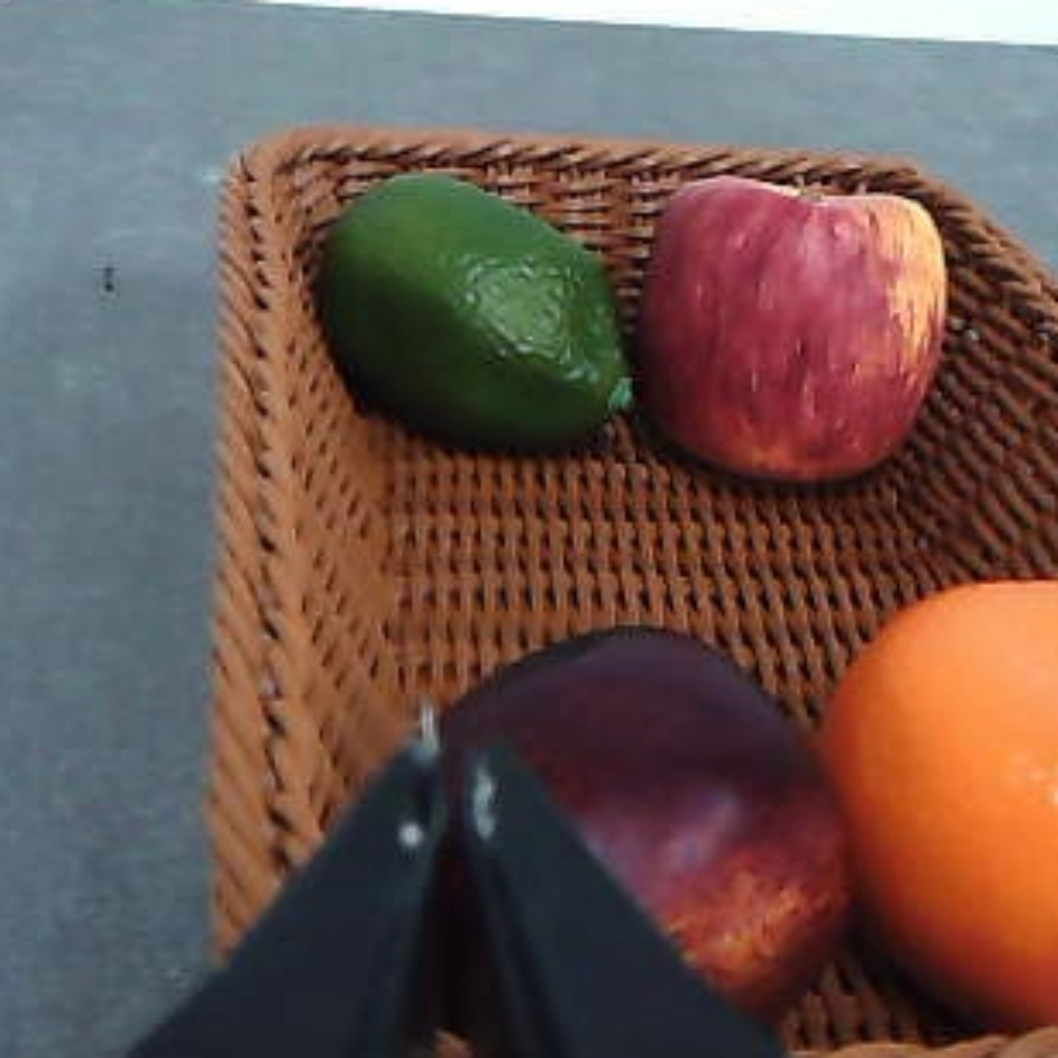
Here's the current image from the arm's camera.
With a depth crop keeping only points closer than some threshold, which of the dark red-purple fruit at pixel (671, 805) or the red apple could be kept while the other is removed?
The dark red-purple fruit.
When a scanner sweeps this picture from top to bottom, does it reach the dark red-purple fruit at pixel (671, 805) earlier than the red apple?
No.
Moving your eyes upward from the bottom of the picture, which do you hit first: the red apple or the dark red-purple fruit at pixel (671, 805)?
The dark red-purple fruit.
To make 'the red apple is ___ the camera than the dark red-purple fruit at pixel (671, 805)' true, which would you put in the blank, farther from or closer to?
Farther from.
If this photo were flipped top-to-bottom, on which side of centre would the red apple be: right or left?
Right.
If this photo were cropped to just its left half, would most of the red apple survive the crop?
No.
